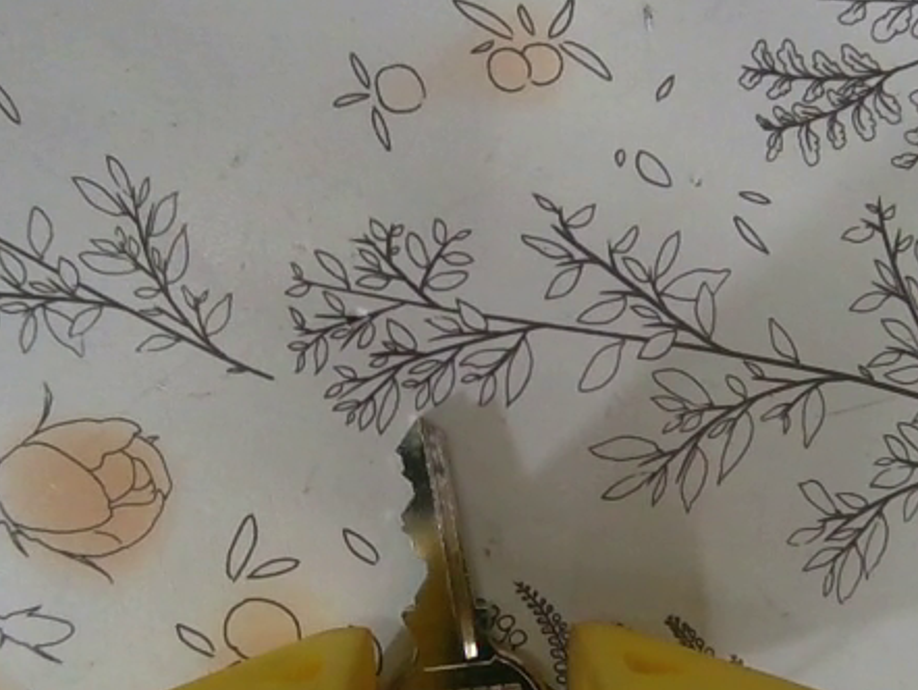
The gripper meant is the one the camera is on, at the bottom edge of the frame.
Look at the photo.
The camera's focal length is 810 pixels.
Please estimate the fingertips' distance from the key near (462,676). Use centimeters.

0.2

